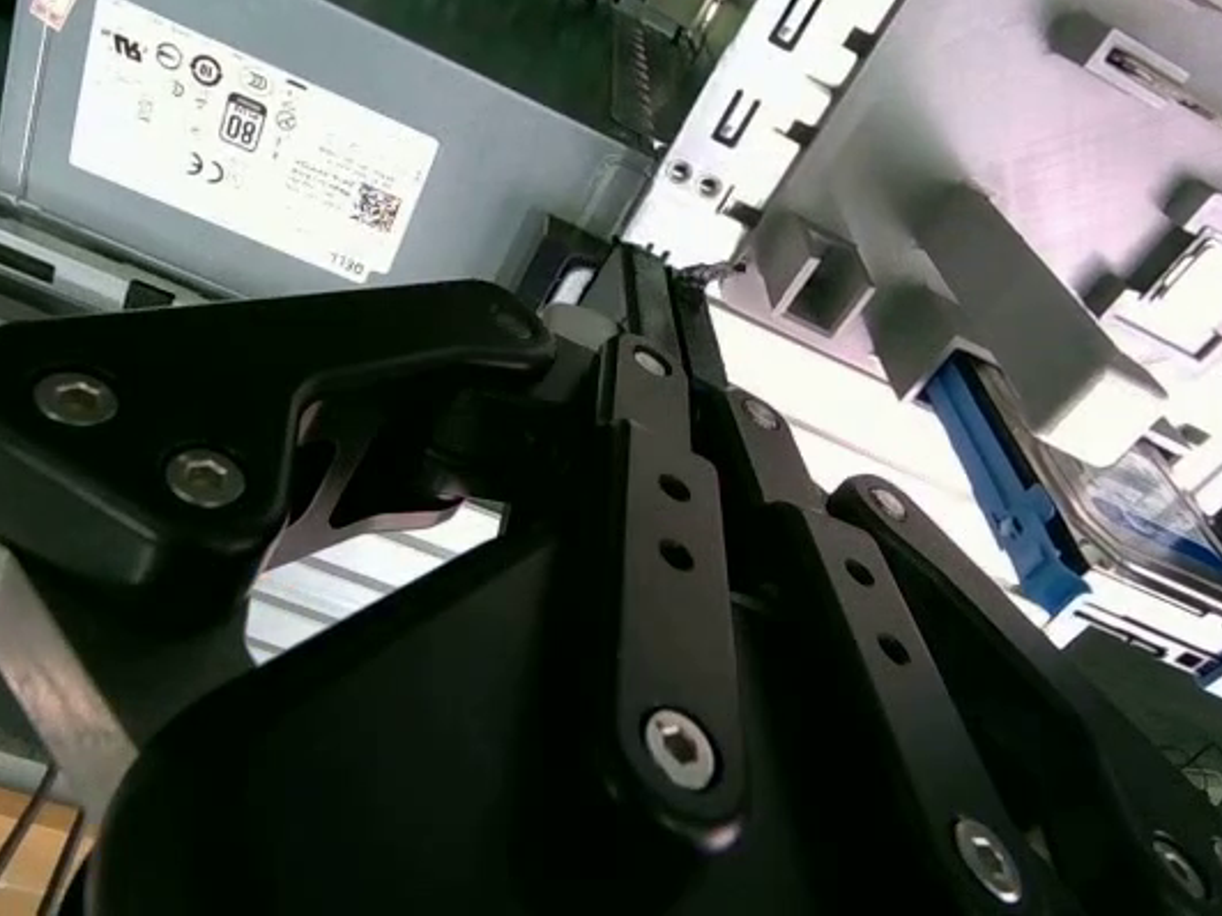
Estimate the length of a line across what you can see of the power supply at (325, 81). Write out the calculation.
Real size ≈ 13.5 cm
Edges: (12, 34), (624, 126)
Size in the image = √((624 - 12)² + (126 - 34)²) = 619 px
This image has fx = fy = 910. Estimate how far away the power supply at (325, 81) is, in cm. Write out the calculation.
Distance from the camera = focal length · real size / size in the image = 910 · 13.5 / 619 = 19.8 cm
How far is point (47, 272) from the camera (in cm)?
21.5
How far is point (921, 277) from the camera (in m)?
0.384
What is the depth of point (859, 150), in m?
0.358
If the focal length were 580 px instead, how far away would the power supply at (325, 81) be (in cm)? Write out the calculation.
Distance from the camera = focal length · real size / size in the image = 580 · 13.5 / 619 = 12.6 cm
